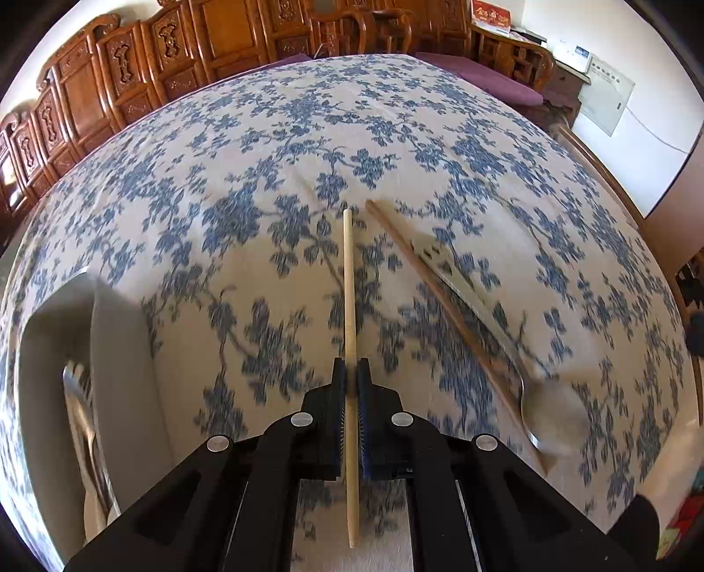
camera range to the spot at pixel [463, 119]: 0.256 m.
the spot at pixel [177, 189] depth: 0.205 m.
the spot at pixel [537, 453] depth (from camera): 0.104 m.
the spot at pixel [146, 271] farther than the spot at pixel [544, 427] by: 0.052 m.
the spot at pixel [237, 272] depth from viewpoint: 0.159 m.
